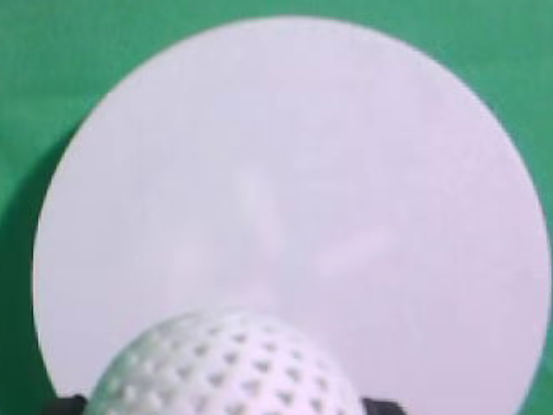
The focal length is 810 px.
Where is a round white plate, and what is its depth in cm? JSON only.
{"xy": [298, 170], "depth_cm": 19.5}
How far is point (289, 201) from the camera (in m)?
0.195
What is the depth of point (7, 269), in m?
0.211
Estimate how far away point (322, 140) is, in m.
0.194
